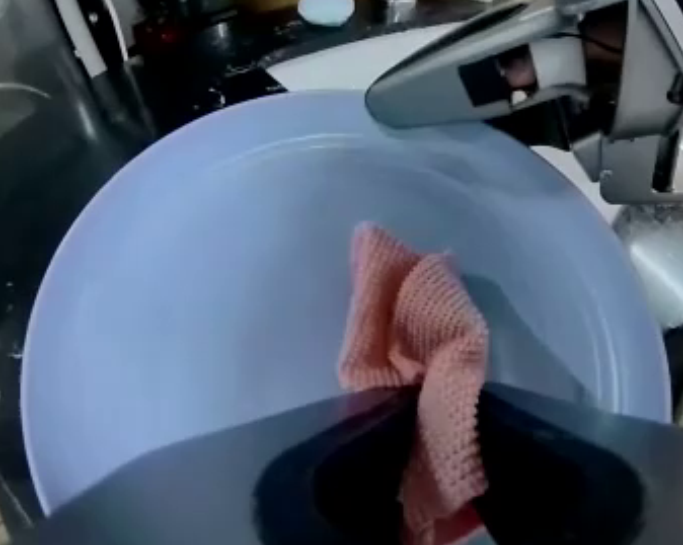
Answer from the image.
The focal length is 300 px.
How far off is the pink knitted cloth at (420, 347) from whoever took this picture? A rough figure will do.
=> About 10 cm.
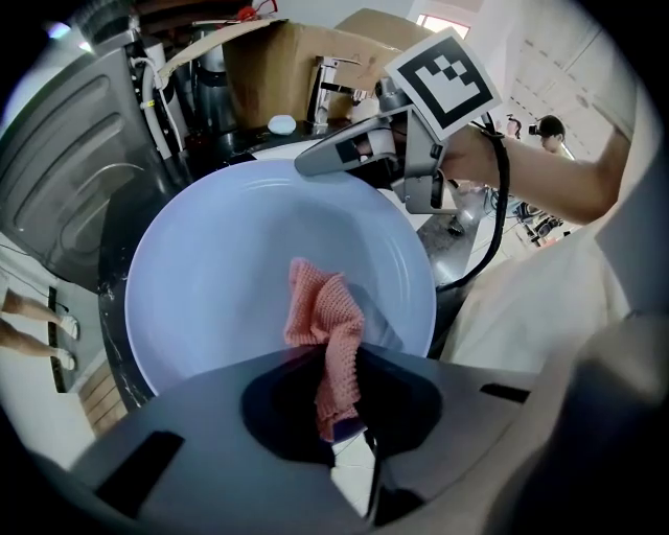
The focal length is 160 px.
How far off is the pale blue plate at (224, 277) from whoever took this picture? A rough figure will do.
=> About 12 cm.
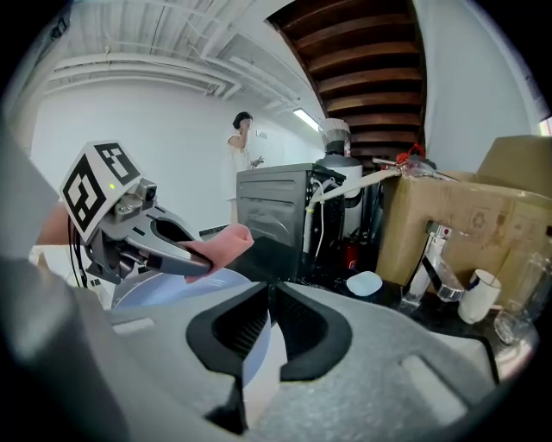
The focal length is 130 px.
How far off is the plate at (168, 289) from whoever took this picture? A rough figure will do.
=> About 19 cm.
